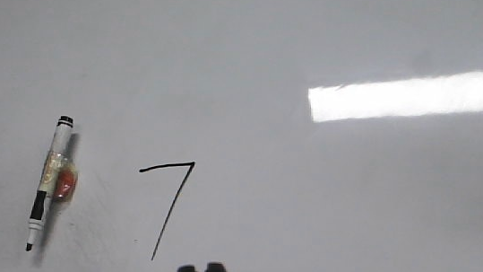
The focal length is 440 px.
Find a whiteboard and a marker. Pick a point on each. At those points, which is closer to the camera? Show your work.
Whiteboard: pixel (343, 225), depth ~ 32.8 cm
Marker: pixel (55, 160), depth ~ 43.2 cm
Comparison: 32.8 < 43.2
Closer: whiteboard
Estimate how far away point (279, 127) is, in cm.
37.5
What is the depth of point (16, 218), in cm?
46.3
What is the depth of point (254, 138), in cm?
38.2
